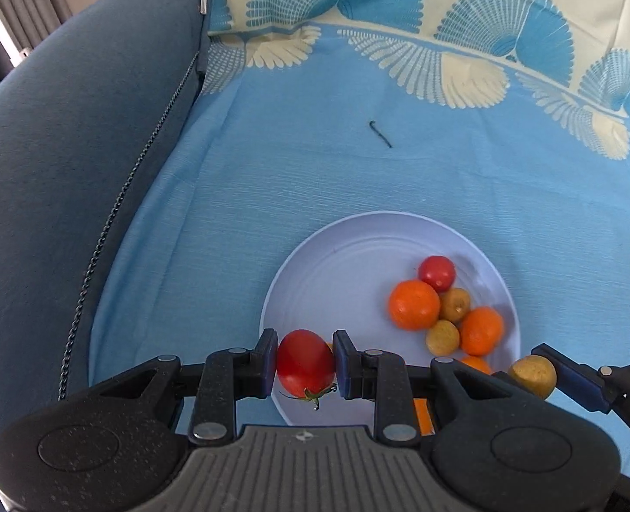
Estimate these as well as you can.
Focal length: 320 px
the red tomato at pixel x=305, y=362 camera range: 12.4 centimetres
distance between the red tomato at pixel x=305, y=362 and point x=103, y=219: 21.7 centimetres
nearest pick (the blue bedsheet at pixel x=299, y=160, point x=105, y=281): point x=105, y=281
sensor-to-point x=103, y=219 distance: 23.0 centimetres
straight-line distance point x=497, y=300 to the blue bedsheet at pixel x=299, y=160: 21.9 centimetres
